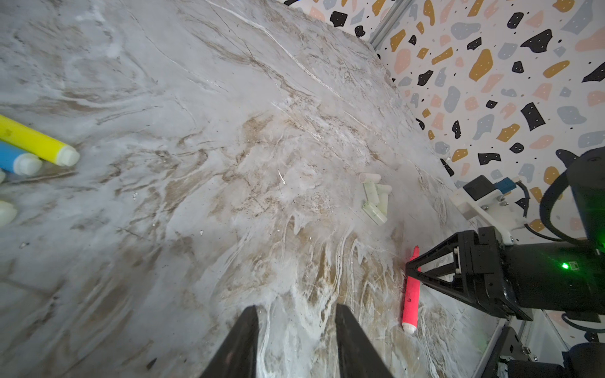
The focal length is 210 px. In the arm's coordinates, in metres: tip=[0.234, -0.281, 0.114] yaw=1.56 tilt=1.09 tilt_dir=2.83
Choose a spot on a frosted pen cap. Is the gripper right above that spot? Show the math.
Frosted pen cap: at (68, 156)
Going straight down, the gripper lands at: (233, 330)
Gap right in the image: about -0.139 m
Gap up in the image: about 0.102 m
Image right, in the arm's axes = (cos(yaw), sin(yaw)) = (cos(1.56), sin(1.56)) = (0.011, 1.000)
Image up, in the arm's axes = (-sin(yaw), cos(yaw)) = (-1.000, 0.011)
Move = gap right * image right + gap up * image up = -0.139 * (0.011, 1.000) + 0.102 * (-1.000, 0.011) = (-0.104, -0.138) m
Goal = tip + move = (0.234, -0.281) + (-0.104, -0.138) = (0.130, -0.419) m
Distance to move = sqrt((-0.104)^2 + (-0.138)^2) = 0.173 m
Lined up (within 0.02 m)? 0.173 >= 0.02, so no
